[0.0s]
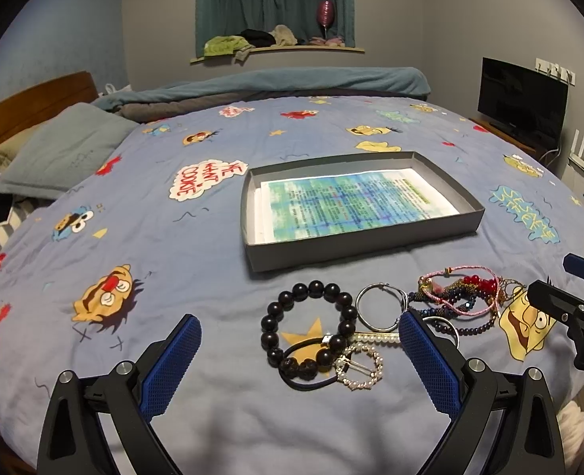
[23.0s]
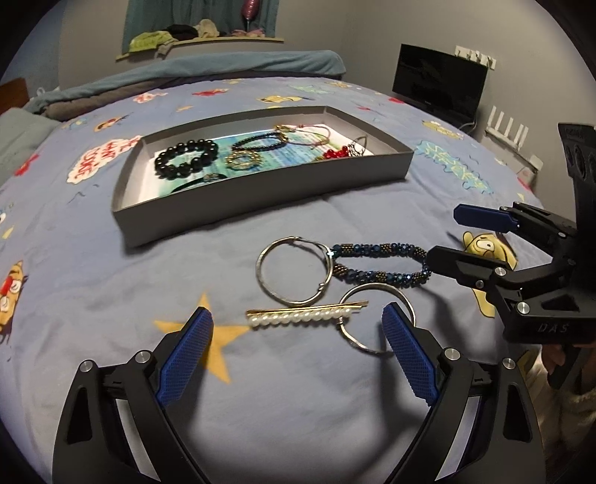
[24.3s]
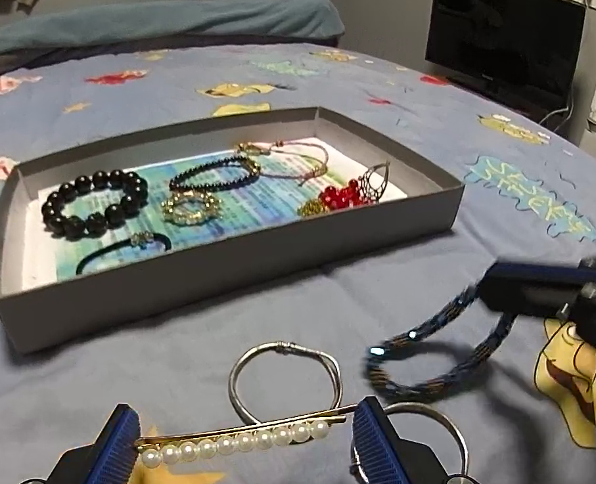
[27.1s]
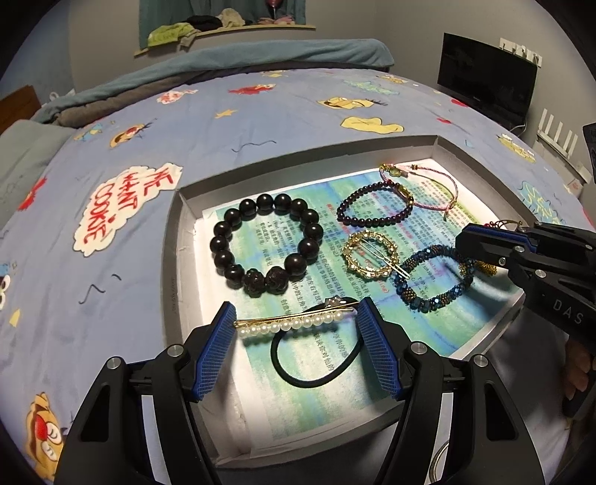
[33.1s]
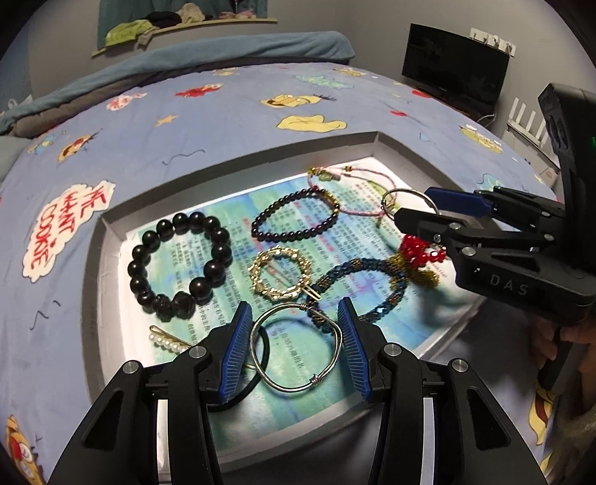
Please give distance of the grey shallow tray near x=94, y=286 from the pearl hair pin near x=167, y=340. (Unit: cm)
Approx. 6.7 centimeters.
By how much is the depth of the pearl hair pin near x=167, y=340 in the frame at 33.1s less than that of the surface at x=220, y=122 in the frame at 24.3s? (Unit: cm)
24.2 centimeters.
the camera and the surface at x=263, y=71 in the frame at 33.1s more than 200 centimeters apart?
No.
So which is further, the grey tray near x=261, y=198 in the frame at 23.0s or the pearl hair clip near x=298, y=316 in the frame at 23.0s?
The grey tray.
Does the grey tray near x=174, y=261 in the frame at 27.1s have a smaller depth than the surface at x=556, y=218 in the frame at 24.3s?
Yes.
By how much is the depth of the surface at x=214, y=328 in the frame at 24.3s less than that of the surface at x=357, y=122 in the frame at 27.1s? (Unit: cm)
13.5 centimeters.
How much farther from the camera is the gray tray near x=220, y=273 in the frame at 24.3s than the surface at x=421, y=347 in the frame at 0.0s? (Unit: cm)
11.5 centimeters.
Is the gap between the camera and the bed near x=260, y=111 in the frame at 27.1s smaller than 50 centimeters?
Yes.
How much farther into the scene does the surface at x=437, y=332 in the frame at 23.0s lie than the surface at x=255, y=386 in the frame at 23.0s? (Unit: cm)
Approx. 2.2 centimeters.
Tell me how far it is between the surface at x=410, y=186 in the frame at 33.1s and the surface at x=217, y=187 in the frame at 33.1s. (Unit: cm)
Approx. 19.1 centimeters.
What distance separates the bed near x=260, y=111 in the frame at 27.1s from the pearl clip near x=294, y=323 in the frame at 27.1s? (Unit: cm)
Approx. 38.8 centimeters.
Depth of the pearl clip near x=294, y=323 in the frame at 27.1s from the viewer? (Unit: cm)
Approx. 11.5 centimeters.
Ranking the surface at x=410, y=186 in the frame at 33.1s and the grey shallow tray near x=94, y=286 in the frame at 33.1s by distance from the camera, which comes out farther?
The surface at x=410, y=186 in the frame at 33.1s.
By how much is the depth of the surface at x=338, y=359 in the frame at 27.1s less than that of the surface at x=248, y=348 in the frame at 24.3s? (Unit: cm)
6.2 centimeters.
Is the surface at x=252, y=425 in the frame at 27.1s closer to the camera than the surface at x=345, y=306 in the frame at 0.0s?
Yes.
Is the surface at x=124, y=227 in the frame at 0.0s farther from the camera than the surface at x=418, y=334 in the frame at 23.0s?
Yes.
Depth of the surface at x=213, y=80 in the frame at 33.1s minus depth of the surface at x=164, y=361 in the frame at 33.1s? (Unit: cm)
Approx. 45.5 centimeters.
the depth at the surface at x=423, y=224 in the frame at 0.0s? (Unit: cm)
Approx. 23.5 centimeters.
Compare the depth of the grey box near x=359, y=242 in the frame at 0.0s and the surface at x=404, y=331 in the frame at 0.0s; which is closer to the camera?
The surface at x=404, y=331 in the frame at 0.0s.
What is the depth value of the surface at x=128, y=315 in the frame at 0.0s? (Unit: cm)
Approx. 20.9 centimeters.
